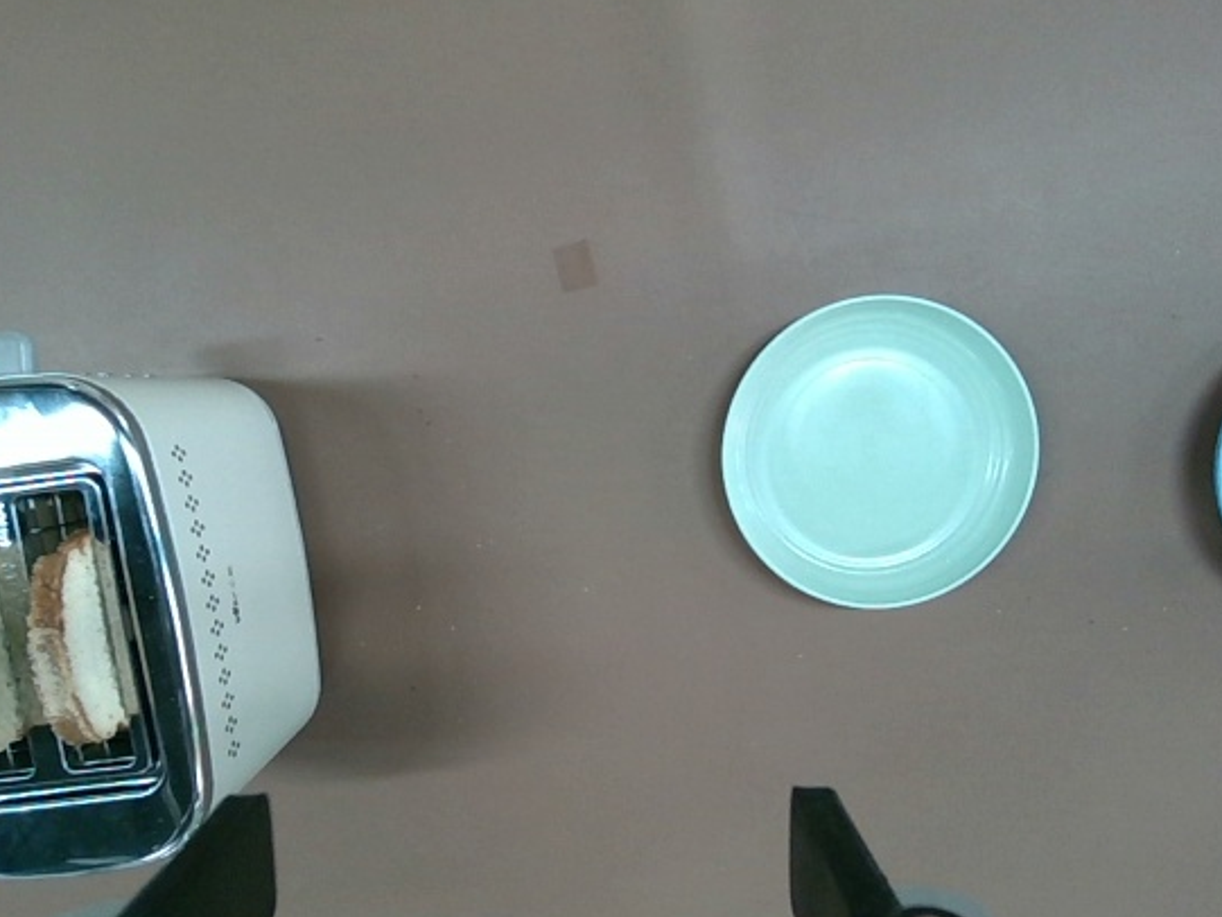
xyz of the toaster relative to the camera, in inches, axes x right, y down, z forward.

-8.2, -0.2, 17.0

